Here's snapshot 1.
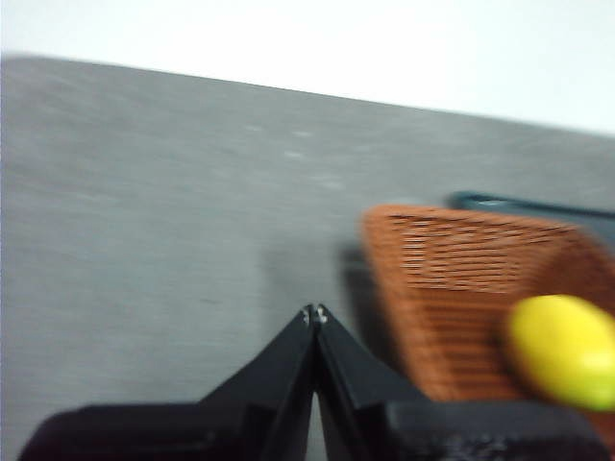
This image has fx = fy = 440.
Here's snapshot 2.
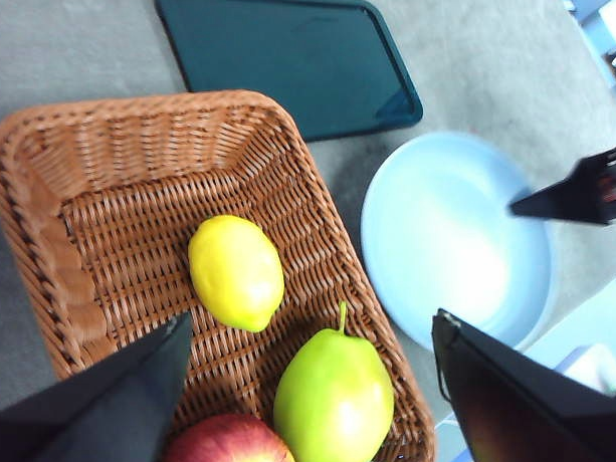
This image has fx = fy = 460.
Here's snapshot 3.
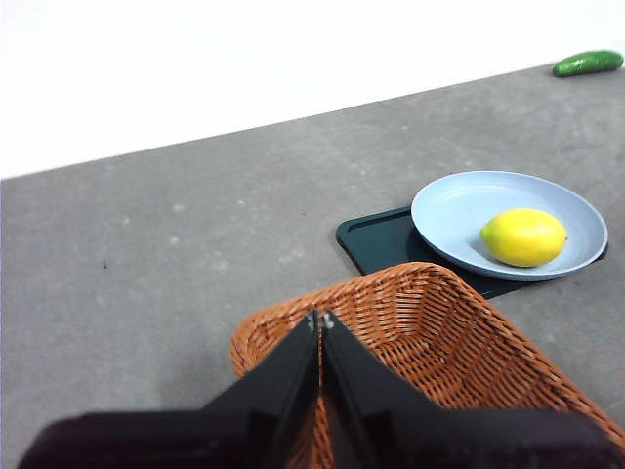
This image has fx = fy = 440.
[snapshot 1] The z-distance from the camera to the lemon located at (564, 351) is 0.240m.
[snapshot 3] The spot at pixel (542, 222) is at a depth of 0.439m.
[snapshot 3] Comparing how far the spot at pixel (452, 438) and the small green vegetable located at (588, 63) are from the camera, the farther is the small green vegetable located at (588, 63).
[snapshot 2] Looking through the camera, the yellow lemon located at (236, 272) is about 0.277m away.
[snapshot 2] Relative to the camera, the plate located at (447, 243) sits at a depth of 0.471m.
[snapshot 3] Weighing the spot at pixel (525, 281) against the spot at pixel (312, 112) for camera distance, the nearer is the spot at pixel (525, 281).
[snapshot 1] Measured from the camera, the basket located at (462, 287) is 0.339m away.
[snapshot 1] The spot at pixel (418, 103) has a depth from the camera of 0.784m.
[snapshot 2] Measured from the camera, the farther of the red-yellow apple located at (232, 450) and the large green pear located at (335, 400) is the large green pear.
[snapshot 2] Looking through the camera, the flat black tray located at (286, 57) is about 0.443m away.
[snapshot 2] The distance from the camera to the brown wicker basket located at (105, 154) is 0.292m.
